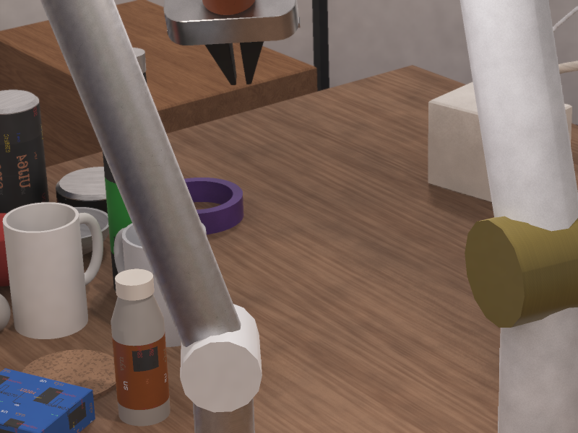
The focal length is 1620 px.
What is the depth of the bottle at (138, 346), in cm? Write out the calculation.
True size ≈ 12.9 cm
Edge pixels: (133, 269), (145, 425)
Apparent size = √((145 − 133)² + (425 − 269)²) = 156 px
Distance = focal length × true size / apparent size = 1620 × 12.9 / 156 = 134.0 cm
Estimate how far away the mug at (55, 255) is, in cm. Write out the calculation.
True size ≈ 12.2 cm
Edge pixels: (49, 202), (64, 336)
Apparent size = √((64 − 49)² + (336 − 202)²) = 135 px
Distance = focal length × true size / apparent size = 1620 × 12.2 / 135 = 146.4 cm
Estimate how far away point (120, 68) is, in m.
1.059
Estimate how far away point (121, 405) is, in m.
1.309
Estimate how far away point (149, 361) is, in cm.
128.5
